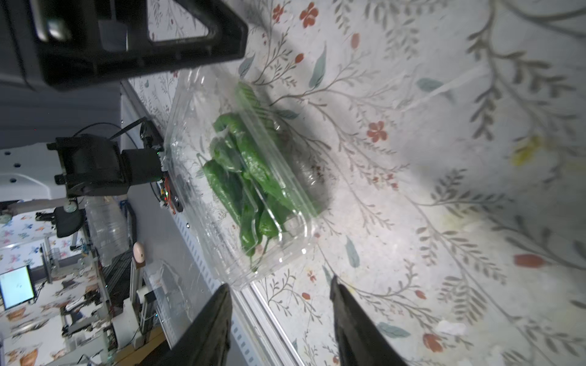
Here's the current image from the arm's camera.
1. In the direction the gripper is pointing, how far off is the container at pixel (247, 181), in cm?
11.6 cm
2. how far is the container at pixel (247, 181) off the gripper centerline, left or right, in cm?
3.7 cm left
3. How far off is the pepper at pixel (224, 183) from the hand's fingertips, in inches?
5.7 in
